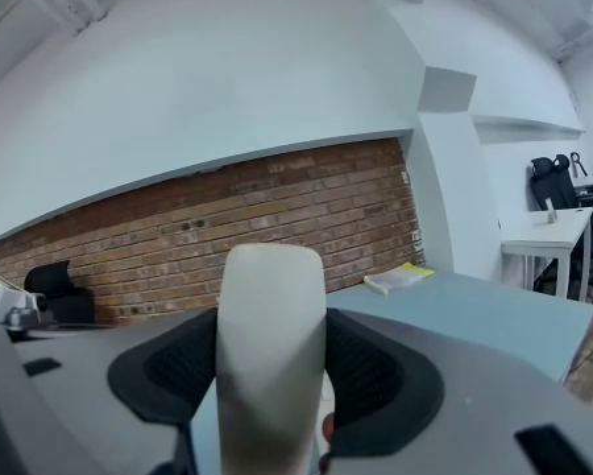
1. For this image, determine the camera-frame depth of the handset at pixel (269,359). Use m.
Estimated at 0.082 m.
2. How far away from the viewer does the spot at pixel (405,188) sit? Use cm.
I'd say 96.6 cm.
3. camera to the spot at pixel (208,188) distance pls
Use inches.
32.6 in.
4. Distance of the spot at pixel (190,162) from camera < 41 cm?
no
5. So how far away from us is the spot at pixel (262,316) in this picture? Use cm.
Close to 8.6 cm.
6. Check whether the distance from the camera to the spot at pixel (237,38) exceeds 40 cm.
yes
